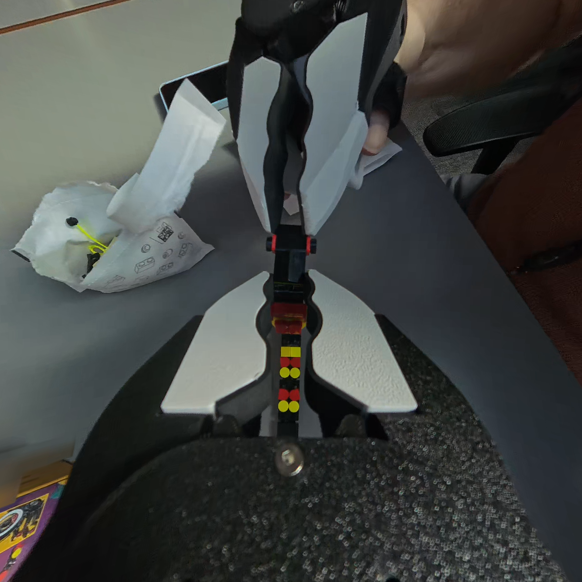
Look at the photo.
- the lego build at x=289, y=356 distance to camera (centimetres): 14.8
- estimated 3D distance, pixel x=229, y=310 to the lego build at x=289, y=356 (centimetres): 6.4
- pixel x=329, y=143 or pixel x=92, y=295 in front: pixel x=329, y=143
- pixel x=315, y=399 or pixel x=499, y=270 farther away: pixel x=499, y=270
- further back: pixel x=229, y=310 or pixel x=552, y=36: pixel x=552, y=36
- pixel x=523, y=0 camera depth (centimetres): 20.7
